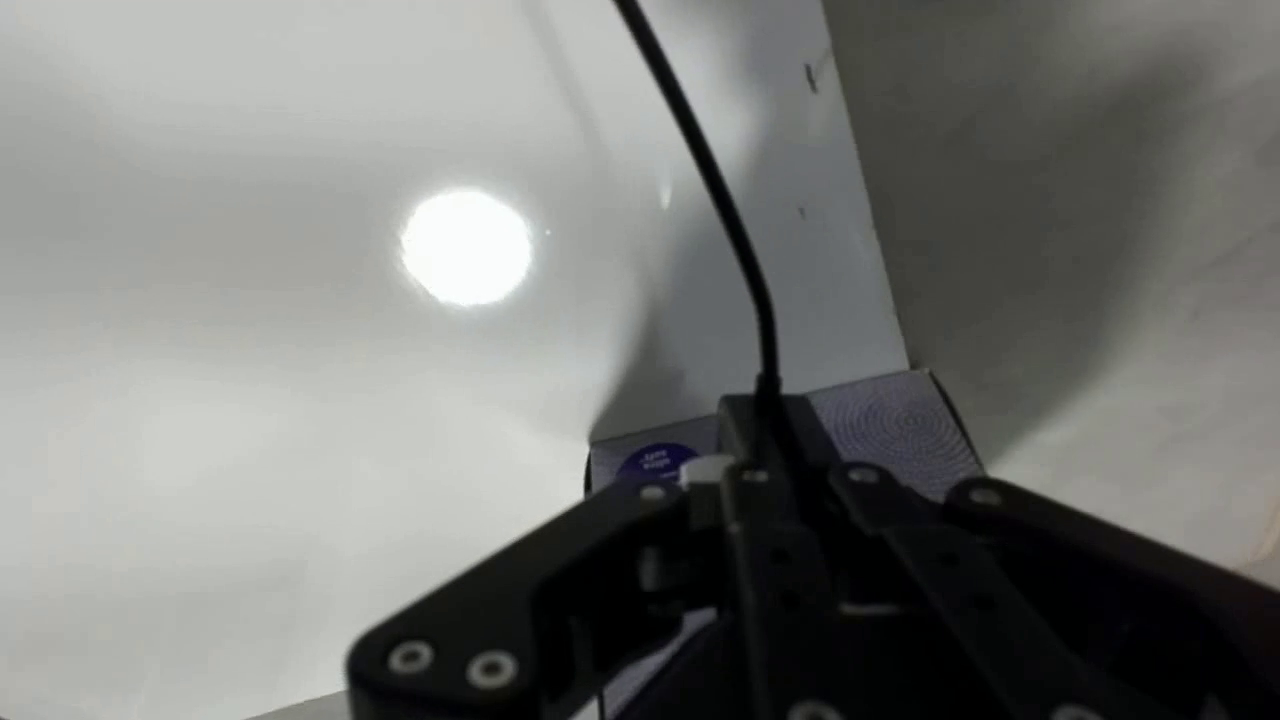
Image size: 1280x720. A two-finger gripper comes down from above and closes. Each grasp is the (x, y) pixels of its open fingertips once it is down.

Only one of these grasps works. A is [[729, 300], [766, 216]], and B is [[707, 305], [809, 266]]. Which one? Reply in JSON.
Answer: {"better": "B", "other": "slips"}

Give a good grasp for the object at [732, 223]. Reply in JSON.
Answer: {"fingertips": [[703, 277], [791, 241]]}

